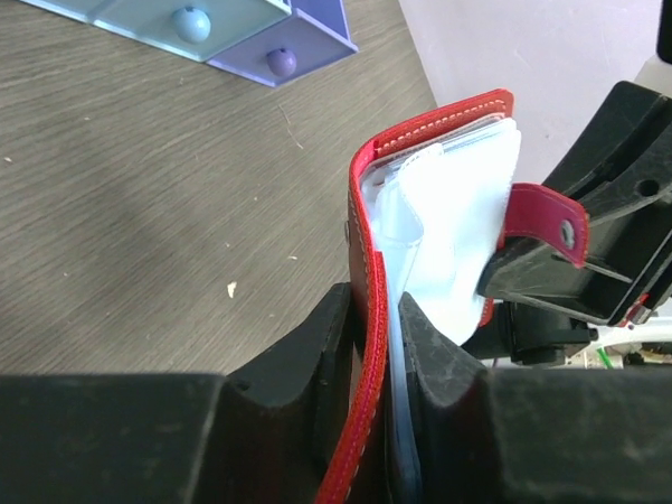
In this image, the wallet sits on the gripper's right.
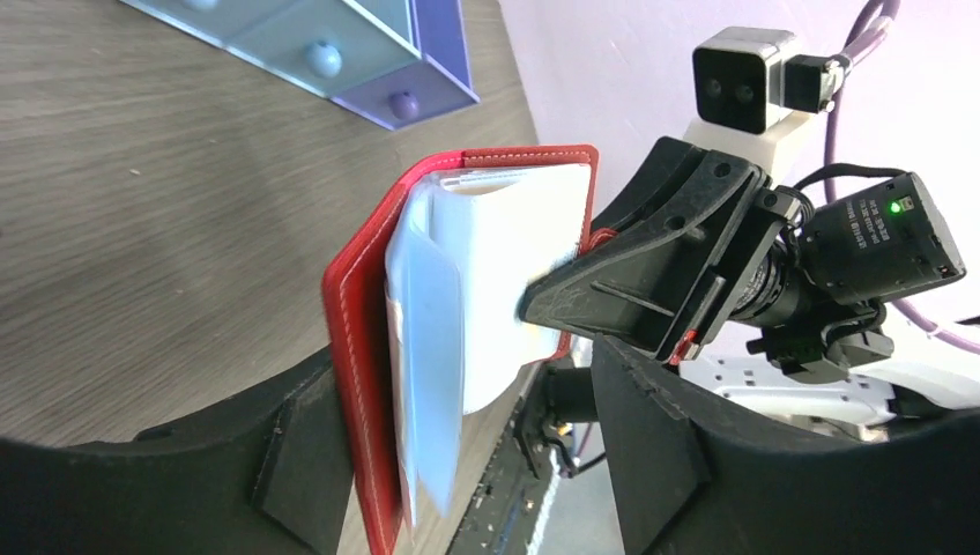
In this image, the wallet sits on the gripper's left.
